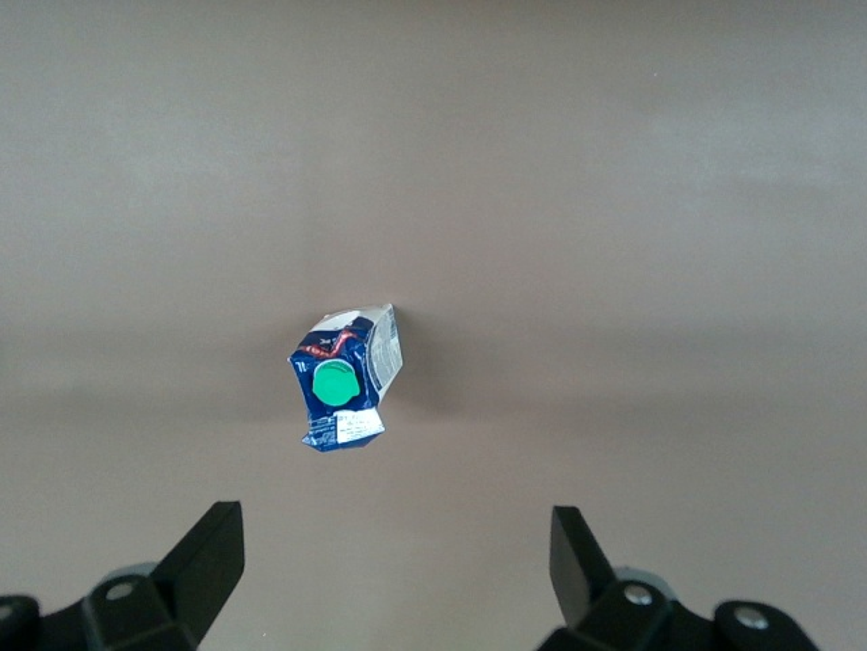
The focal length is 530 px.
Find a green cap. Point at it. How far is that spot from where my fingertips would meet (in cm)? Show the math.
Where the fingertips would meet: at (402, 518), depth ≈ 16.4 cm
Green cap: at (335, 383), depth ≈ 38.1 cm
Ahead = object depth − fingertip depth = 38.1 − 16.4 = 21.7 cm
Right of the fingertips ≈ -6.3 cm
Down from the fingertips ≈ -2.0 cm
Total distance = √(ahead² + right² + down²) = √(21.7² + (-6.3)² + (-2.0)²) = 22.7 cm
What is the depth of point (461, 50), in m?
0.518
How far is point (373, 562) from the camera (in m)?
0.632
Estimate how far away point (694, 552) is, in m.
0.630
